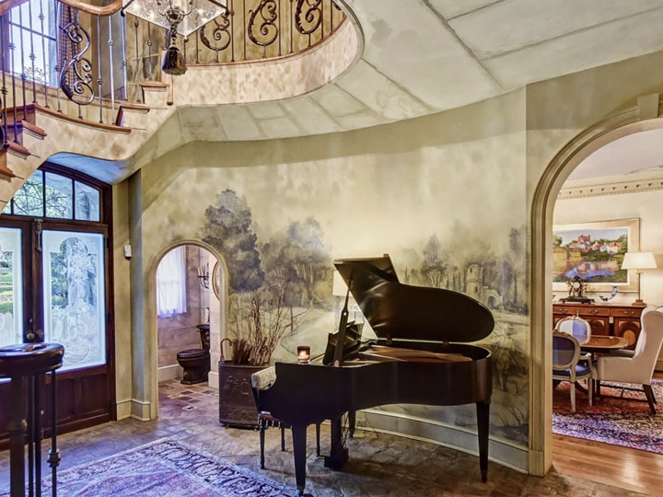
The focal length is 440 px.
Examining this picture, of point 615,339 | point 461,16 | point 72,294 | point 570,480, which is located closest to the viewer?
point 461,16

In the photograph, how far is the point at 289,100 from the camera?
4131 millimetres

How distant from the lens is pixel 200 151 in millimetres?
5102

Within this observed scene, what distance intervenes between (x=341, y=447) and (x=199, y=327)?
14.0 ft

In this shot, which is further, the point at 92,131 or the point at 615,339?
the point at 615,339

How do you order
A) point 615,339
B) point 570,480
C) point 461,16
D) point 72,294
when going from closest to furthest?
point 461,16, point 570,480, point 72,294, point 615,339

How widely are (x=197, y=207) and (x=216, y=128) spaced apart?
0.93 metres

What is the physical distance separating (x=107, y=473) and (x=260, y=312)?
2265 millimetres

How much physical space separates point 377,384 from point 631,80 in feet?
9.12

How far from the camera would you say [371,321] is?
390 centimetres

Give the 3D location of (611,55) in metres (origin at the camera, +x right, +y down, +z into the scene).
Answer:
(1.89, -1.30, 3.41)

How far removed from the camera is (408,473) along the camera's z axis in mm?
3573

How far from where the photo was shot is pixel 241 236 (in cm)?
506

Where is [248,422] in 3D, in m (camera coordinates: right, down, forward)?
(-0.92, 1.90, 4.56)

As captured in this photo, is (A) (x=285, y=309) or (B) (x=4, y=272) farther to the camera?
(A) (x=285, y=309)

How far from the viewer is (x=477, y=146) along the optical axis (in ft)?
13.6

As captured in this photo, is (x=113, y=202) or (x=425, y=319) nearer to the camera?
(x=425, y=319)

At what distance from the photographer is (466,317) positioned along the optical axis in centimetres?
357

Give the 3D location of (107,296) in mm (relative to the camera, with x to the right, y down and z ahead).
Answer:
(-2553, 554, 4706)

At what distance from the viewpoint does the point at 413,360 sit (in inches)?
134

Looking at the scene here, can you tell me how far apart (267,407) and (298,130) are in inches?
117

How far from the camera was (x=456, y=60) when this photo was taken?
336 cm

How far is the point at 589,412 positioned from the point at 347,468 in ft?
10.8
